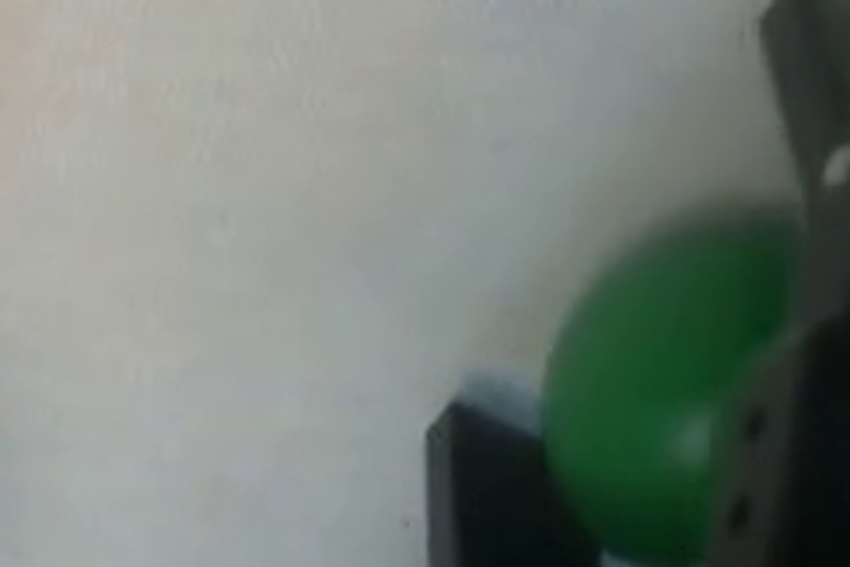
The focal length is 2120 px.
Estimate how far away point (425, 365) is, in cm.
27.4
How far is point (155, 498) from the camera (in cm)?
28.7
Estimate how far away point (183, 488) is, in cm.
28.6
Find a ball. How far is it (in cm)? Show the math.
Pixel: (648, 411)
Opposite edges: (595, 541), (715, 208)
Span in the image = √((715 - 595)² + (541 - 208)²) = 354 px
Physical span ≈ 4.4 cm
Distance = focal length × physical span / span in the image = 2120 × 4.4 / 354 = 26.4 cm
